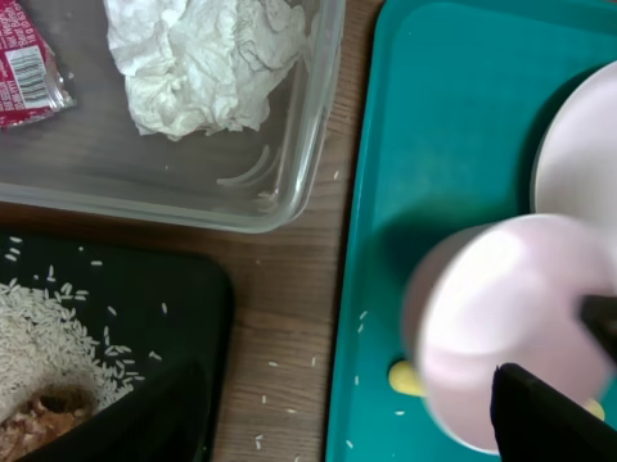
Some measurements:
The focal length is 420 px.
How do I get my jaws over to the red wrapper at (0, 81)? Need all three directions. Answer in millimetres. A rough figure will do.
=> 195 millimetres to the left, then 47 millimetres up, then 171 millimetres forward
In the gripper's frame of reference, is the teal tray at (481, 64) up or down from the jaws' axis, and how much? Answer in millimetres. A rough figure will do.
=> 50 millimetres up
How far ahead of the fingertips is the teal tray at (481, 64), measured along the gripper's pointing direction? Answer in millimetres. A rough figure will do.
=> 231 millimetres
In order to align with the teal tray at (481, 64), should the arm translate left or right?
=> Right
